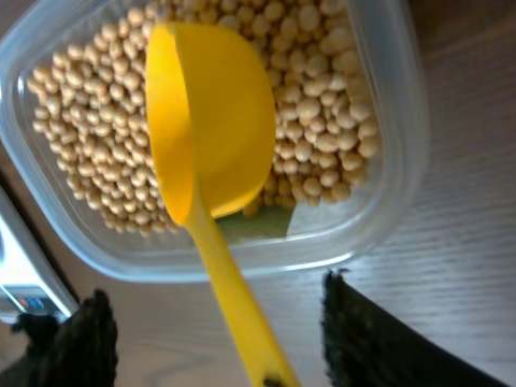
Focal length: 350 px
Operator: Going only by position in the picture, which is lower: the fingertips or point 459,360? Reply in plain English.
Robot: In the picture, point 459,360 appears lower than the fingertips.
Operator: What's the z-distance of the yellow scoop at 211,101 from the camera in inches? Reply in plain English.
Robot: Seen from the camera, the yellow scoop at 211,101 lies at a depth of 4.1 in.
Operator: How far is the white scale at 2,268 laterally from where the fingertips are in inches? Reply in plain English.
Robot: Relative to the jaws, the side-to-side position of the white scale at 2,268 is 7.7 in left.
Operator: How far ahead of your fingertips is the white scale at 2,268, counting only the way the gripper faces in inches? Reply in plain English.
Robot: Looking down the gripper's axis, the fingertips are behind the white scale at 2,268 by 7.7 in.
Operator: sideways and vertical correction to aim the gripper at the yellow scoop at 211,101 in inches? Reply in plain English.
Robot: To aim the arm at the yellow scoop at 211,101, jog it 0.1 in right and 2.1 in up.
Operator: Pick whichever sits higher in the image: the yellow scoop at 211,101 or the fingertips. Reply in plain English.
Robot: In the image, the yellow scoop at 211,101 appears higher than the fingertips.
